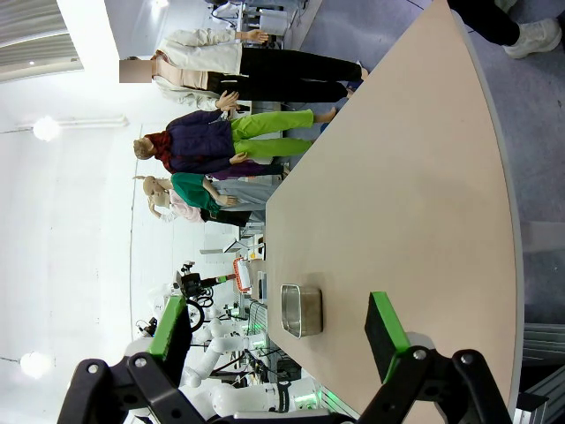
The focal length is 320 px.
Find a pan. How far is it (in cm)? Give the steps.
Pixel: (300, 309)
Endpoints: (300, 286), (303, 337)
Apparent size = √((303 − 300)² + (337 − 286)²) = 51 px
Real size ≈ 11.6 cm
Distance = focal length × real size ÷ apparent size = 320 × 11.6 ÷ 51 = 72.8 cm
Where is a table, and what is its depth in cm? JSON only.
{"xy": [397, 177], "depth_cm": 44.0}
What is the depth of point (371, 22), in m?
1.951
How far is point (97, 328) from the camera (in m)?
4.168
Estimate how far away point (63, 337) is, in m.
3.900
